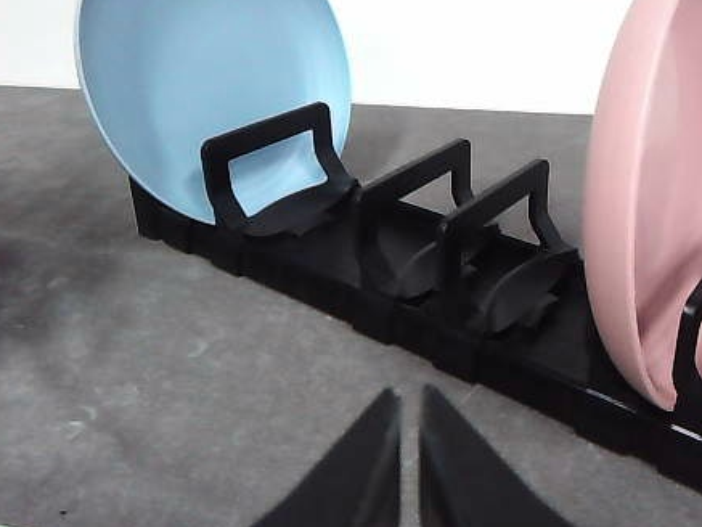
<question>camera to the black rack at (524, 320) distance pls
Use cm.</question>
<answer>Approximately 37 centimeters.</answer>
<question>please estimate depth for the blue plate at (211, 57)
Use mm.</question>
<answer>The camera is 471 millimeters from the blue plate at (211, 57).</answer>
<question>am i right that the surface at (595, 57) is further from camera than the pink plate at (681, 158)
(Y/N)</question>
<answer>Y</answer>
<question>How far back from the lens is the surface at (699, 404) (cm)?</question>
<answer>That's 28 centimeters.</answer>
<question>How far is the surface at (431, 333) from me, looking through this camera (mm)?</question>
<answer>355 millimeters, roughly.</answer>
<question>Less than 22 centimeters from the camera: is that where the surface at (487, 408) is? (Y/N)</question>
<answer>N</answer>
